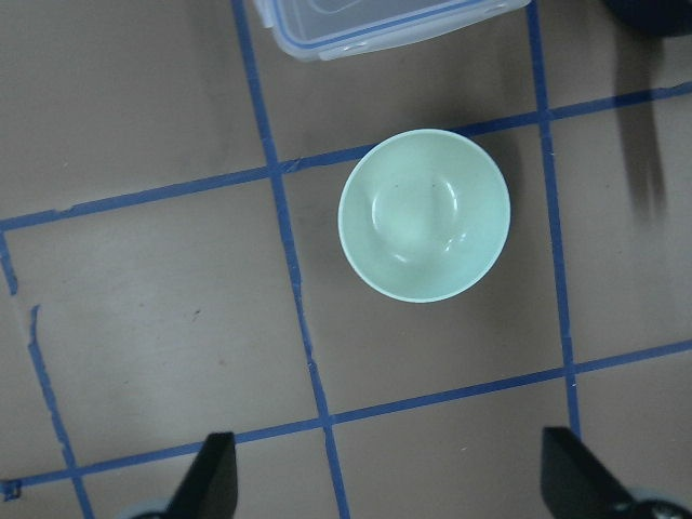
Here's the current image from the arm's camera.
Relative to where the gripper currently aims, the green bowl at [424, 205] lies 5.4 centimeters right and 7.3 centimeters up.
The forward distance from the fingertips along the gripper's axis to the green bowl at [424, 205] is 29.3 centimeters.
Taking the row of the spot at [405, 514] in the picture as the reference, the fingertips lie above it.
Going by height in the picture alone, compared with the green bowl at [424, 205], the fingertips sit lower.
